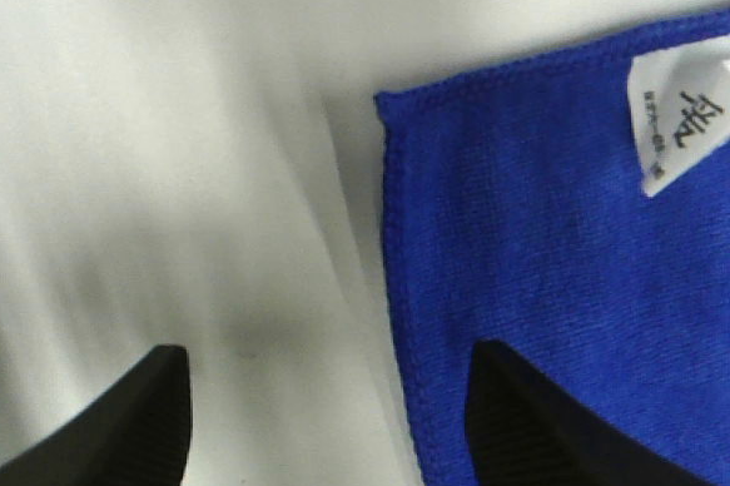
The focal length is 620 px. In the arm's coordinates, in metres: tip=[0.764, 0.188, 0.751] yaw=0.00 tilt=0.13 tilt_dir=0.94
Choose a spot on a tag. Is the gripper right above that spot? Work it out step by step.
Tag: at (681, 120)
Where the gripper would land: (317, 338)
Gap right in the picture ≈ 0.073 m
Gap up in the picture ≈ 0.051 m
Picture right, in the arm's axes = (cos(yaw), sin(yaw)) = (cos(0.00), sin(0.00)) = (1.000, 0.000)
Picture up, in the arm's axes = (-sin(yaw), cos(yaw)) = (0.000, 1.000)
Move = gap right × picture right + gap up × picture up = 0.073 × (1.000, 0.000) + 0.051 × (0.000, 1.000) = (0.073, 0.051) m
Target = tip + move = (0.764, 0.188) + (0.073, 0.051) = (0.837, 0.239) m
Distance to move = √(0.073² + 0.051²) = 0.089 m
Lined up (within 0.02 m)? 0.089 ≥ 0.02, so no
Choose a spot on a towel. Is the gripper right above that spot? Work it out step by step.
Towel: at (530, 277)
Where the gripper would land: (317, 338)
Gap right in the picture ≈ 0.049 m
Gap up in the picture ≈ 0.014 m
Picture right, in the arm's axes = (cos(yaw), sin(yaw)) = (cos(0.00), sin(0.00)) = (1.000, 0.000)
Picture up, in the arm's axes = (-sin(yaw), cos(yaw)) = (0.000, 1.000)
Move = gap right × picture right + gap up × picture up = 0.049 × (1.000, 0.000) + 0.014 × (0.000, 1.000) = (0.049, 0.014) m
Target = tip + move = (0.764, 0.188) + (0.049, 0.014) = (0.813, 0.202) m
Distance to move = √(0.049² + 0.014²) = 0.051 m
Lined up (within 0.02 m)? 0.051 ≥ 0.02, so no
